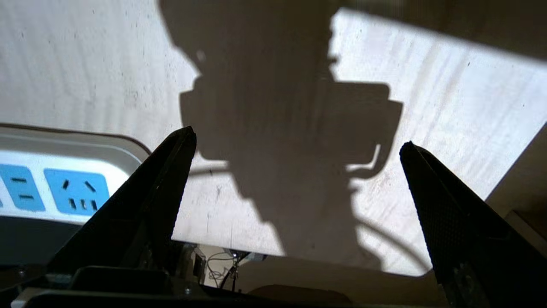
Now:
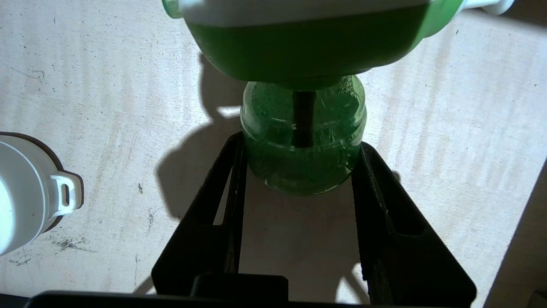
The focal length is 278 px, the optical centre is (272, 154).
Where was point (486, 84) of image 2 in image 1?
[484, 105]
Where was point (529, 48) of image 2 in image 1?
[526, 77]
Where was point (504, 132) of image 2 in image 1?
[490, 139]
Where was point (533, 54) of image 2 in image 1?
[528, 82]
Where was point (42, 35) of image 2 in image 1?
[135, 65]
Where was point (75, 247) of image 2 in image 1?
hidden
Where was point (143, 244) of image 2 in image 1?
[213, 206]
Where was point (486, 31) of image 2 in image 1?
[493, 63]
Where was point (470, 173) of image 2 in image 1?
[457, 167]
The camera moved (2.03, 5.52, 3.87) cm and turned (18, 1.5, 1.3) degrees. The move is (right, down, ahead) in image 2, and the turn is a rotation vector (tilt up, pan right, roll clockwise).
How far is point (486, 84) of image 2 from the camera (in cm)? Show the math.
In image 1: (484, 105)
Lens distortion: small
With the camera's turn undone = (484, 105) rotated by (-18, -1.5, -1.3) degrees = (471, 189)
Shift in y = 189 − 84 = 105 px
Pixels from centre = 189 − 154 = 35 px
Depth = (focal length × move down − pixels from centre × move ahead) ÷ shift = (278 × 5.52 − 35 × 3.87) ÷ 105 = (1534.56 − 135.45) ÷ 105 = 1399.11 ÷ 105 = 13.3 cm
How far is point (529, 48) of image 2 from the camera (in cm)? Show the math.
In image 1: (526, 77)
Lens distortion: small
With the camera's turn undone = (526, 77) rotated by (-18, -1.5, -1.3) degrees = (503, 162)
Shift in y = 162 − 48 = 114 px
Pixels from centre = 162 − 154 = 8 px
Depth = (focal length × move down − pixels from centre × move ahead) ÷ shift = (278 × 5.52 − 8 × 3.87) ÷ 114 = (1534.56 − 30.96) ÷ 114 = 1503.6 ÷ 114 = 13.2 cm
